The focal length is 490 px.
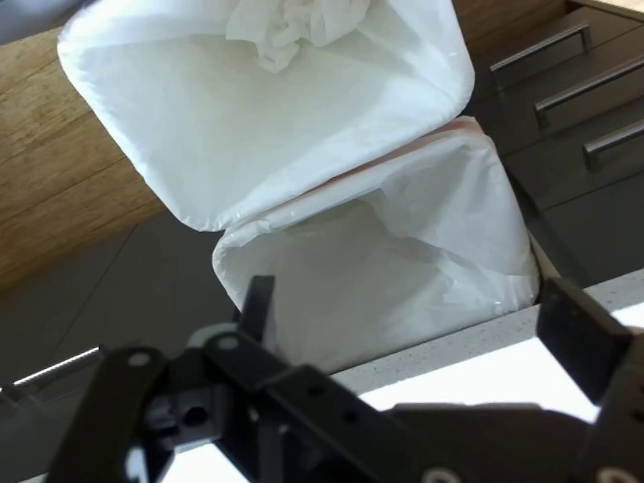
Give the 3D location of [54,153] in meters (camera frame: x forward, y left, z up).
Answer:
(1.263, 0.692, 0.227)

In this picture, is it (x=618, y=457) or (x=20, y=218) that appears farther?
(x=20, y=218)

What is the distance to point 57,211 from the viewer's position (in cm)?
134.8

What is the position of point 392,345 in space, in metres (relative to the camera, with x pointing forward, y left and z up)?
(0.495, -0.070, -0.105)

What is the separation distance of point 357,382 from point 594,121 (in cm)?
47.8

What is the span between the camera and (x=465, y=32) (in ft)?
3.674

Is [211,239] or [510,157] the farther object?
[211,239]

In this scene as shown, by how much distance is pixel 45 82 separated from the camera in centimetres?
116.9

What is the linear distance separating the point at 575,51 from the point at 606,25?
3.79 inches

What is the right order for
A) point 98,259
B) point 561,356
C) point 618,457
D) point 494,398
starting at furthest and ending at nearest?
point 98,259, point 494,398, point 561,356, point 618,457

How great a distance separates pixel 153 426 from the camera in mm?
97

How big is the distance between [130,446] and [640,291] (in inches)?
16.82

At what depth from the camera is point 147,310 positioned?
82.2 centimetres

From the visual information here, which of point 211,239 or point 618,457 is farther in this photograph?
point 211,239

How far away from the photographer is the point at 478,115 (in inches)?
32.68

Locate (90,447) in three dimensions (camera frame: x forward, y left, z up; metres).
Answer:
(0.082, 0.039, -0.035)

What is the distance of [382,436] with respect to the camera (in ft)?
0.255

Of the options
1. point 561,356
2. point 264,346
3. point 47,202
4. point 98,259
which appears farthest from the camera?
point 47,202

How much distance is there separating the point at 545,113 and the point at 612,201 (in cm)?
23.0

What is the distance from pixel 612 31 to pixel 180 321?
866mm

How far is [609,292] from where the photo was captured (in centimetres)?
41.2

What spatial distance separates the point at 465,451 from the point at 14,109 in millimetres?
1413

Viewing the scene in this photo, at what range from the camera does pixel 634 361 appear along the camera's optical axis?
0.359 feet
